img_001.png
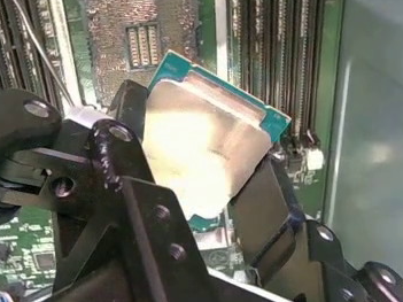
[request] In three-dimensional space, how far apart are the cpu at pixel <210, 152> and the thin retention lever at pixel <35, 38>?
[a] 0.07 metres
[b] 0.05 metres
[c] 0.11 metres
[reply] c
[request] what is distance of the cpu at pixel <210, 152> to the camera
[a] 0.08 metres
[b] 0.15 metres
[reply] b
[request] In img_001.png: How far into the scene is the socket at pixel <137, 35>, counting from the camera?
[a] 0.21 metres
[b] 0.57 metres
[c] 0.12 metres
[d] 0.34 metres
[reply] a
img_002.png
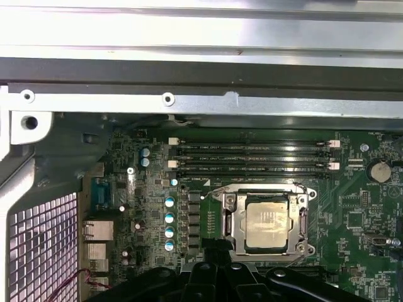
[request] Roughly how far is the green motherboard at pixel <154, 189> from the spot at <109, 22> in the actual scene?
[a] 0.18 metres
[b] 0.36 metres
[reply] a
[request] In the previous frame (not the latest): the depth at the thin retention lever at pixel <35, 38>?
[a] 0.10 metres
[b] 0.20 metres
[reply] b
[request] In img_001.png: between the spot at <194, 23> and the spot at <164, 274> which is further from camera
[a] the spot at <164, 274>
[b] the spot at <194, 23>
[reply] b
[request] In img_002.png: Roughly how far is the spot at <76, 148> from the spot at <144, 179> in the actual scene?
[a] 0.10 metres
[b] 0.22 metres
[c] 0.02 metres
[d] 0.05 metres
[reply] a
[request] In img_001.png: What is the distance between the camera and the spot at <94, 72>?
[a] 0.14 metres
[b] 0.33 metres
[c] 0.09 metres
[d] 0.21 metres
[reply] d
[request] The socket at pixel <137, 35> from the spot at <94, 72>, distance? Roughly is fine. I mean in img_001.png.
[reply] 0.03 metres
